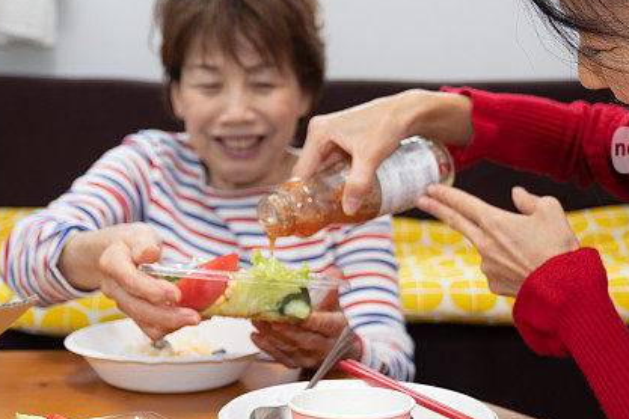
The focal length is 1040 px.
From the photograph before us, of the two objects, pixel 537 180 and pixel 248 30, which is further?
pixel 537 180

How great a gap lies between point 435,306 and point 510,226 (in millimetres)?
1345

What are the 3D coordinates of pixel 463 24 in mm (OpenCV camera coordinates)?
(476, -589, 3276)

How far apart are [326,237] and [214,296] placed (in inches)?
26.0

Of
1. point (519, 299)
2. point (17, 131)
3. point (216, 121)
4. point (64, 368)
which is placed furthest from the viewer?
point (17, 131)

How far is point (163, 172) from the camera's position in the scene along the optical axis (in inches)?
70.2

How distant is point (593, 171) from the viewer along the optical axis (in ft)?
4.81

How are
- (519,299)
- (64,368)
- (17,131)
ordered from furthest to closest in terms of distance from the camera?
(17,131) > (64,368) > (519,299)

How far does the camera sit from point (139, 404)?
1080 millimetres

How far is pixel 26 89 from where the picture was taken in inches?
113

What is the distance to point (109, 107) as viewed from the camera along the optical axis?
9.32 ft

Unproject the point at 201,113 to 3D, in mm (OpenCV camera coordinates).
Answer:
(-191, -162, 1759)

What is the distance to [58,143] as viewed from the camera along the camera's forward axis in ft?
9.30

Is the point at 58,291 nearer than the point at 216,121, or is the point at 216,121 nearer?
the point at 58,291

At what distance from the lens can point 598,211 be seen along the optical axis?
112 inches

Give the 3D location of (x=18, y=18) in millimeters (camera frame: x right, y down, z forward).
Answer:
(-879, -568, 3089)

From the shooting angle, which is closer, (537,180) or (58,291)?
(58,291)

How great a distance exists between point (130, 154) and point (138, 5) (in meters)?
1.63

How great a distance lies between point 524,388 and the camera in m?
2.41

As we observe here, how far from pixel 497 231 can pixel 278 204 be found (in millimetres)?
297

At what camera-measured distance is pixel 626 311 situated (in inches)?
92.3

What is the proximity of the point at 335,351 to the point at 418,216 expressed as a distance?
1829 millimetres

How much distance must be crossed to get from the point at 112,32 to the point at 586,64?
2.53 meters
